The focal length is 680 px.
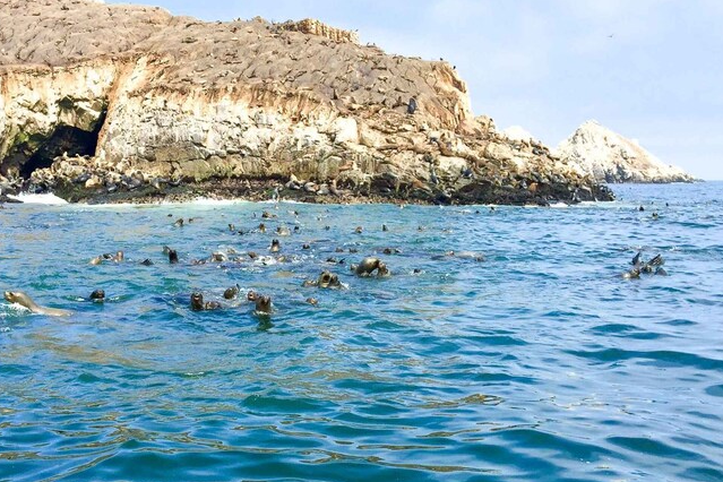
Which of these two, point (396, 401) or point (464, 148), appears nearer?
point (396, 401)

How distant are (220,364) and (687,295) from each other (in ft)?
34.7

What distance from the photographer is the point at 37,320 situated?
1171cm

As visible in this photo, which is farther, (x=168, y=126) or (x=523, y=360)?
(x=168, y=126)

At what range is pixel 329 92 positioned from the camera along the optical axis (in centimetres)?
5116

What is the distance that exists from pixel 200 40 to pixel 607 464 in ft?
184

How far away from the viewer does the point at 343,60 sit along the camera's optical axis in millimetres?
55491

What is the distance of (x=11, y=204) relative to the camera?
39.3 metres

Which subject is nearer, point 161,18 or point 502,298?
point 502,298

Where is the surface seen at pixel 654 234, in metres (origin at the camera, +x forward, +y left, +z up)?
(29.46, -12.34, 0.27)

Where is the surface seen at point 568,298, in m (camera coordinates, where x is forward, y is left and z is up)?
(14.77, -4.39, -1.21)

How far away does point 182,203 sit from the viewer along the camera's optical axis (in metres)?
42.9

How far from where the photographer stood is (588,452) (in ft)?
21.4

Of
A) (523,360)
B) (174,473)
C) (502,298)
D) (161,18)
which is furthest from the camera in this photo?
(161,18)

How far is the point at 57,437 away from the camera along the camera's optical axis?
21.6 ft

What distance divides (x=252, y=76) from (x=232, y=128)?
572cm

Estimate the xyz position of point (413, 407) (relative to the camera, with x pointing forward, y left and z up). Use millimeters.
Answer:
(7674, -576, -1861)

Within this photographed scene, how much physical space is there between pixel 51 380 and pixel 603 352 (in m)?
7.71

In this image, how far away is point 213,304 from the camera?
43.4ft

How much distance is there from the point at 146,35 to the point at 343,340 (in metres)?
54.3

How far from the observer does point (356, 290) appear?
15.4 metres

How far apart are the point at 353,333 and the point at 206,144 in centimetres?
3945

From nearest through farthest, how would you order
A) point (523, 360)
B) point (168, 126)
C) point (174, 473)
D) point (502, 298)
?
point (174, 473) < point (523, 360) < point (502, 298) < point (168, 126)
